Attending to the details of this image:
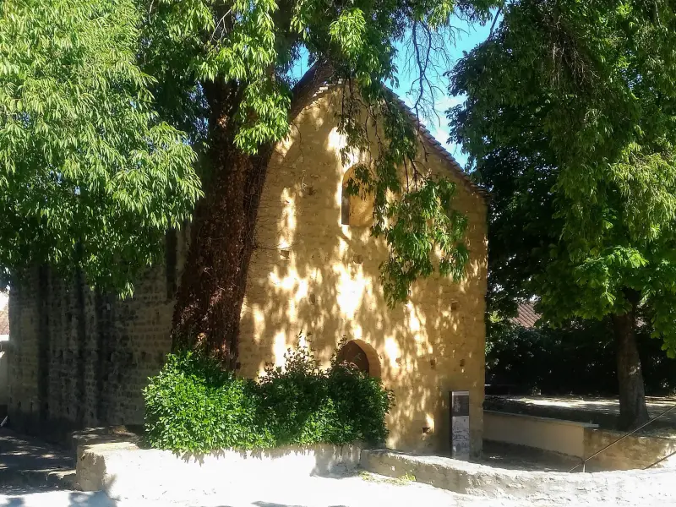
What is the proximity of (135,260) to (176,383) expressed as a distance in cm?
170

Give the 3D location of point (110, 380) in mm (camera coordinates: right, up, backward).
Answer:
(-4518, -2523, -14281)

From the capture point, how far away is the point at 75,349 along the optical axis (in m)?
16.2

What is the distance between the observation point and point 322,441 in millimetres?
10422

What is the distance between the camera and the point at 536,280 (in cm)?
1328

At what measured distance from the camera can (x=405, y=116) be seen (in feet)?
37.5

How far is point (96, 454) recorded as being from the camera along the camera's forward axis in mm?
8891

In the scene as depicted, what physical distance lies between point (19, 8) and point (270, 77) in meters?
3.05

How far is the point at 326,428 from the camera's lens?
1046cm

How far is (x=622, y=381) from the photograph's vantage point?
13.7 metres

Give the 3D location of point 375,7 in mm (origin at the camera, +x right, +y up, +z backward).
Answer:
(508, 3331, -9734)

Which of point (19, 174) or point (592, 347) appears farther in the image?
point (592, 347)

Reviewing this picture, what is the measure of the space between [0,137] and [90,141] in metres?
0.85

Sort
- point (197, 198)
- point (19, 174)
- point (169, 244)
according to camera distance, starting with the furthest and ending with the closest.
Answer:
point (169, 244) → point (197, 198) → point (19, 174)

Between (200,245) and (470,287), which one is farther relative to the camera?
(470,287)

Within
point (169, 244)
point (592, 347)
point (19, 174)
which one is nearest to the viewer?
point (19, 174)

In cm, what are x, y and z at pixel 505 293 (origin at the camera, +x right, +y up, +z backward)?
(374, -89, -1605)

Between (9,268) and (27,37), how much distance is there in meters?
6.42

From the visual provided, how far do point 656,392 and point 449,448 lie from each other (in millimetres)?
11982

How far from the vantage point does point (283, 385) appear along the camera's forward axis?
1041 cm

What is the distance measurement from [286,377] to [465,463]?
2864 mm

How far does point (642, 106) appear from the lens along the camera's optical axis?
1096cm

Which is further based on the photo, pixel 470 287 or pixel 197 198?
pixel 470 287
